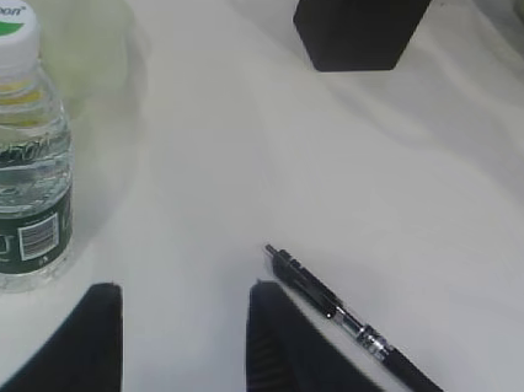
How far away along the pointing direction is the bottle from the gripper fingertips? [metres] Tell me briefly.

Roughly 0.144 m ahead of the tips.

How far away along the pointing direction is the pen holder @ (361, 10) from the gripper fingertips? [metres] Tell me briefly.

Roughly 0.376 m ahead of the tips.

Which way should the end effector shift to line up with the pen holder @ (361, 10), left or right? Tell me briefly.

Confirmed: right.

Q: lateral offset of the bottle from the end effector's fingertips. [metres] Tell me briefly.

0.074 m to the left.

